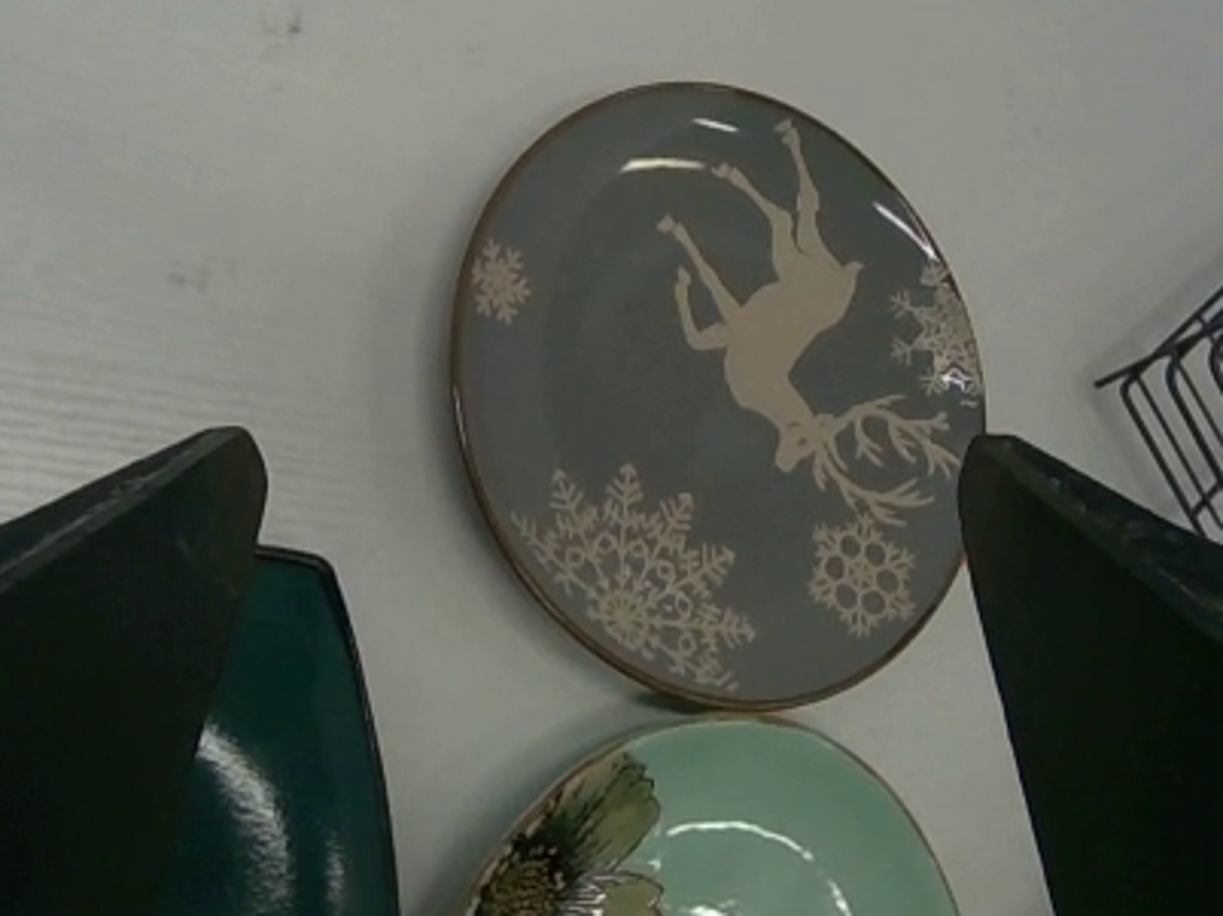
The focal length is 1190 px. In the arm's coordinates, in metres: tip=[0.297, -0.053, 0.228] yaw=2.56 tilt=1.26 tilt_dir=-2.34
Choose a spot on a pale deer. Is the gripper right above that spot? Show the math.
Pale deer: pixel (786, 314)
Where the gripper would land: (241, 592)
Error right in the image ≈ 0.178 m
Error up in the image ≈ 0.108 m
Image right, in the arm's axes = (cos(yaw), sin(yaw)) = (cos(2.56), sin(2.56)) = (-0.836, 0.549)
Image up, in the arm's axes = (-sin(yaw), cos(yaw)) = (-0.549, -0.836)
Move = error right · image right + error up · image up = 0.178 · (-0.836, 0.549) + 0.108 · (-0.549, -0.836) = (-0.208, 0.007) m
Goal = tip + move = (0.297, -0.053) + (-0.208, 0.007) = (0.089, -0.046) m
Distance to move = √((-0.208)² + 0.007²) = 0.208 m
Lined up (within 0.02 m)? 0.208 ≥ 0.02, so no
